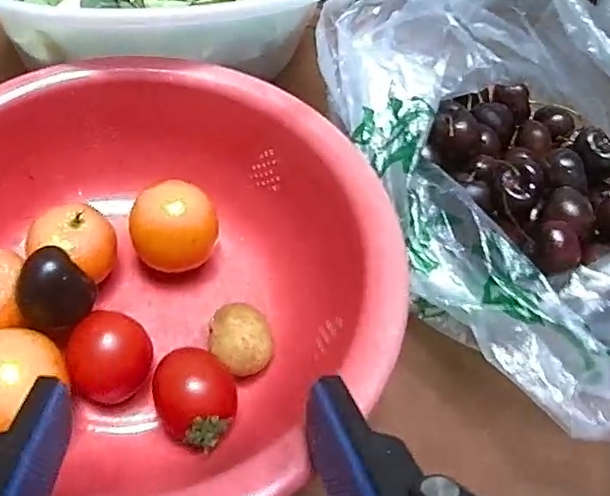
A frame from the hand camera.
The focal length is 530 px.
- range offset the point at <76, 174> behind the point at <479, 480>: 3.3 cm
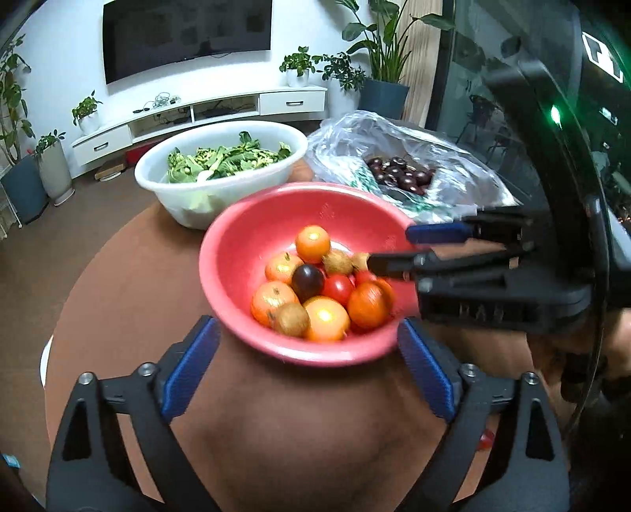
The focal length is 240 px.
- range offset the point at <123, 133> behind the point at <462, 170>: 90.7 cm
